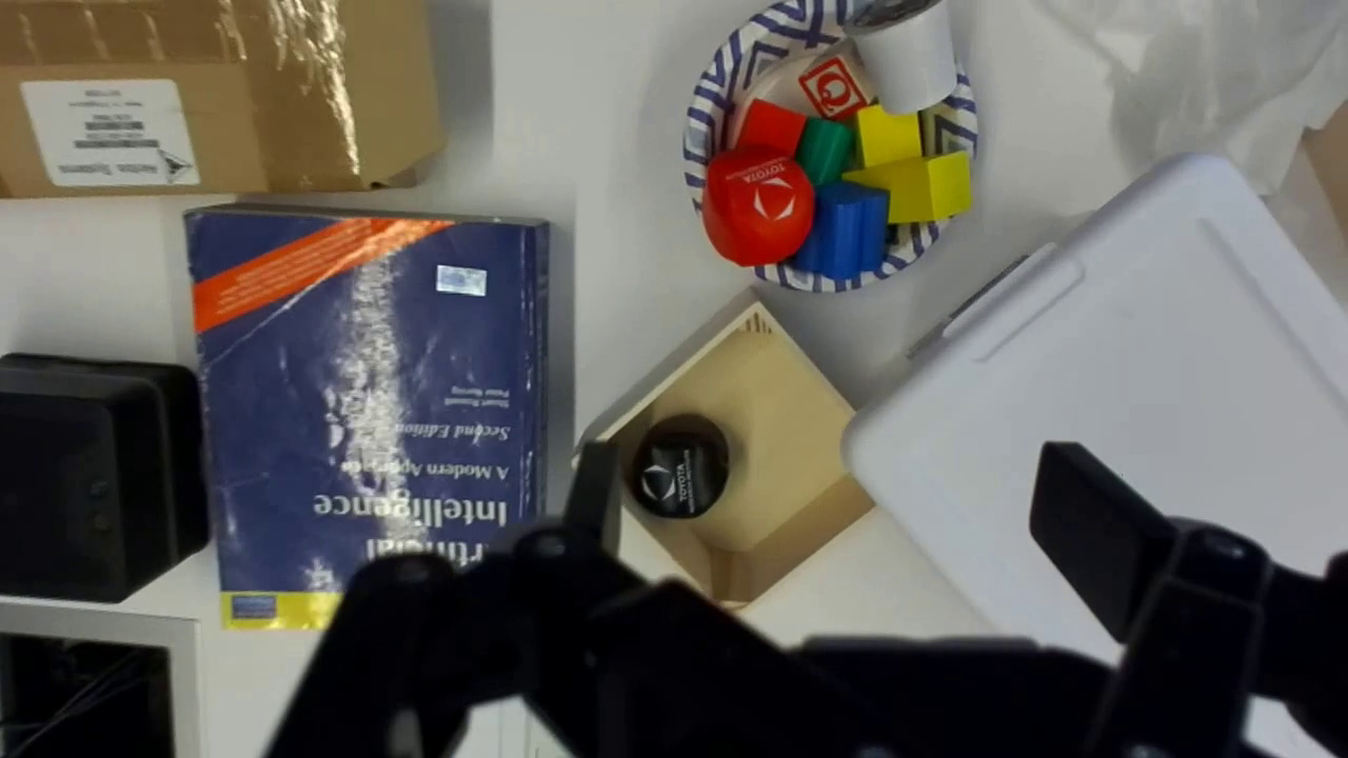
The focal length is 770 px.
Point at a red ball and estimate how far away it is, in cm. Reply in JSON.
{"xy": [759, 206], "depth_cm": 36.8}
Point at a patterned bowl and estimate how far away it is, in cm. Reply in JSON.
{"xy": [706, 131], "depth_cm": 40.0}
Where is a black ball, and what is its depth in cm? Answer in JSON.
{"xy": [680, 469], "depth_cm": 41.3}
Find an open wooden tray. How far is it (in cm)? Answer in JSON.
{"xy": [791, 421], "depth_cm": 46.5}
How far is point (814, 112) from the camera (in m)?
0.421
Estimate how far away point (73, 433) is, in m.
0.399
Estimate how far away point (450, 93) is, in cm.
42.2
